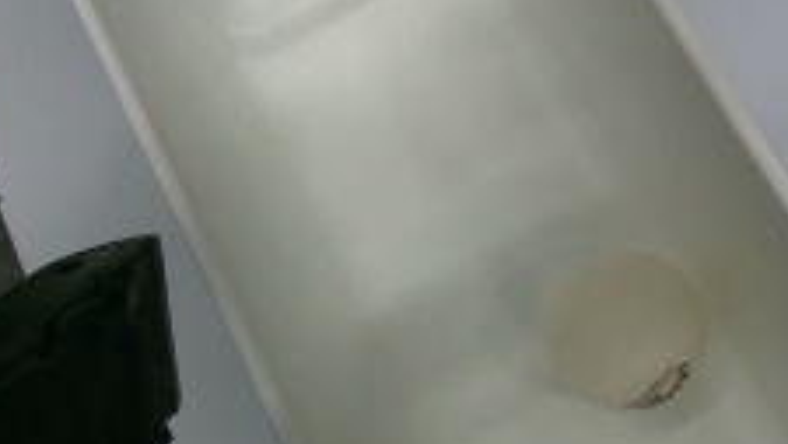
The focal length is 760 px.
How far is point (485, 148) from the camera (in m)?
0.226
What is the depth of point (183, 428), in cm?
22.6
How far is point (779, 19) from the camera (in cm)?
22.1
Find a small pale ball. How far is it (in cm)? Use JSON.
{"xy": [625, 330], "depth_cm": 20.8}
